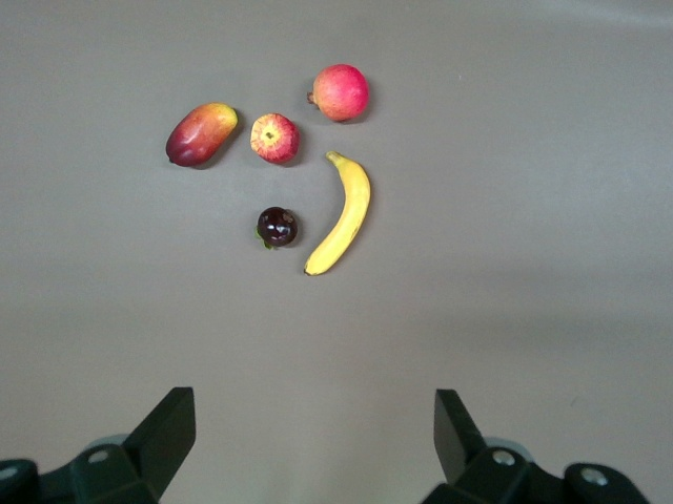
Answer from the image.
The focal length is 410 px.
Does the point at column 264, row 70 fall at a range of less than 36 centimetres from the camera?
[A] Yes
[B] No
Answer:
B
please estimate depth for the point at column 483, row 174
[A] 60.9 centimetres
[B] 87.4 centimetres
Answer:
A
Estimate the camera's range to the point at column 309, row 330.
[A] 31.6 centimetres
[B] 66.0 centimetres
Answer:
B
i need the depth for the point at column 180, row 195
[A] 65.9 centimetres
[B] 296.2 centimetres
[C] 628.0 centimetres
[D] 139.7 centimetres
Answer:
A
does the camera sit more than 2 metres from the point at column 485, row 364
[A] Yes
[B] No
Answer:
B
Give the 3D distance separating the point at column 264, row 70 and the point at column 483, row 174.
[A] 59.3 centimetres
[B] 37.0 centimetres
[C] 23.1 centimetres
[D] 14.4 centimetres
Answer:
B
